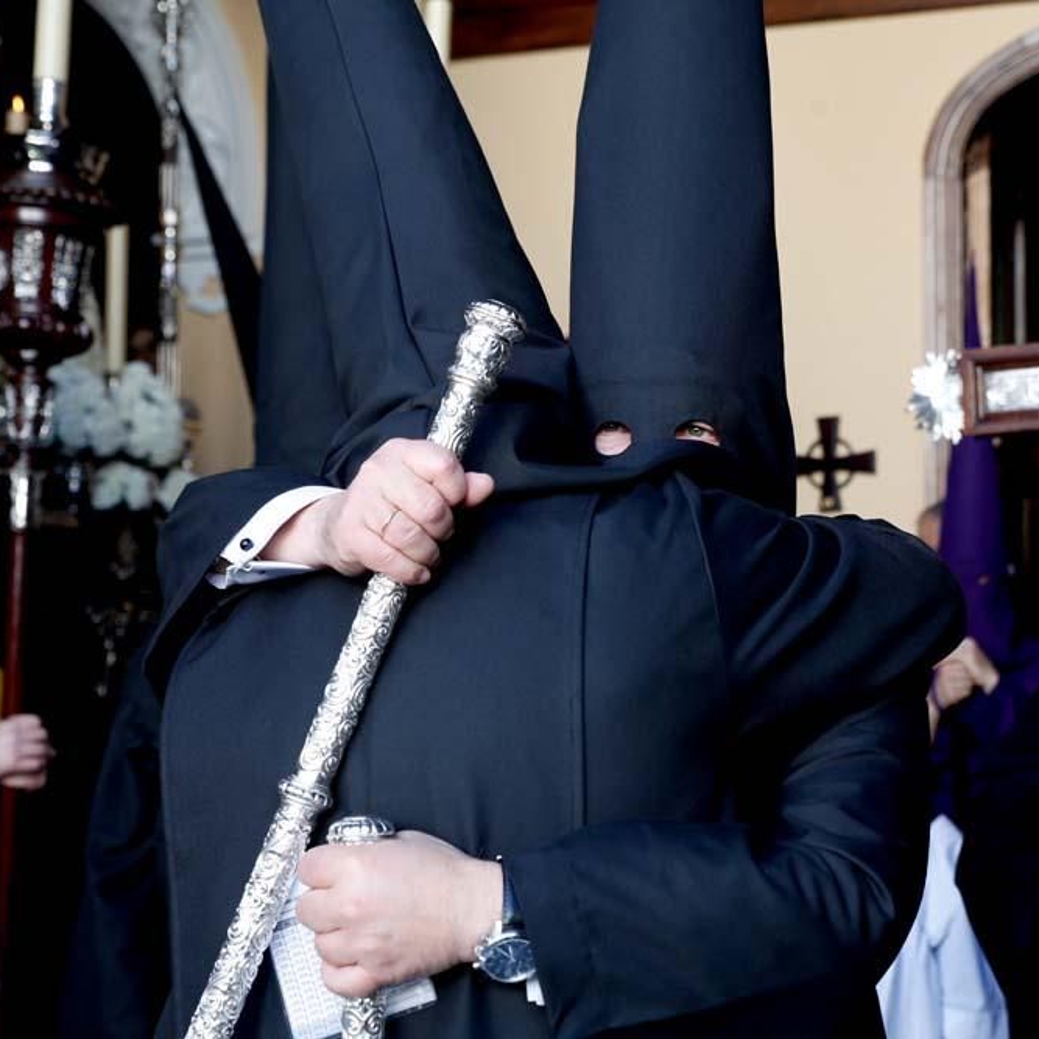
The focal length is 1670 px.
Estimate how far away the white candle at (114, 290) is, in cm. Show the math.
Opposite edges: (118, 225), (114, 374)
Physical span ≈ 37.1 cm
Span in pixels = √((118 - 114)² + (374 - 225)²) = 149 px
Depth = focal length · physical span / span in pixels = 1670 · 37.1 / 149 = 415.8 cm
